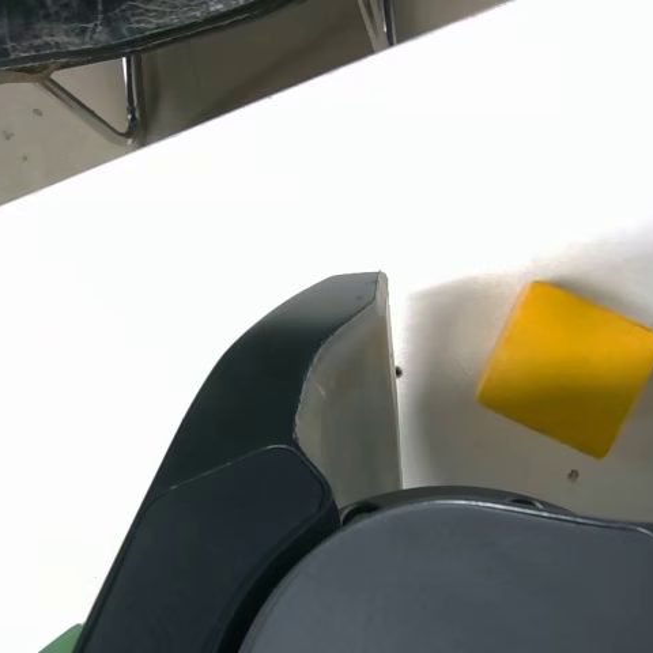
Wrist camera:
Q: Does the yellow cube fit in 6.9 centimetres of space side to side?
A: Yes.
Q: Is the yellow cube farther from the camera than the chair leg, or is it the other way around?
A: The chair leg.
